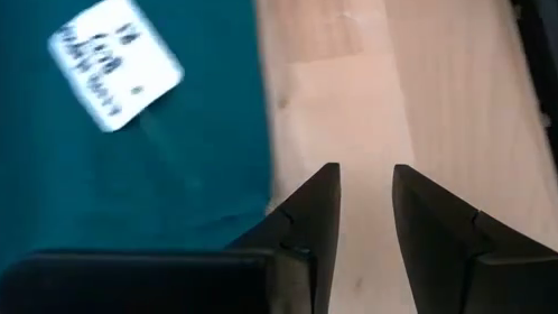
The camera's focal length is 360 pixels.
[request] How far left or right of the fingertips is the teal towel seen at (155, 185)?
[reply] 7.6 centimeters to the left
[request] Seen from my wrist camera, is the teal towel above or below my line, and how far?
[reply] 1.5 centimeters down
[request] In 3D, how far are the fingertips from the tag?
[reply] 10.8 centimeters
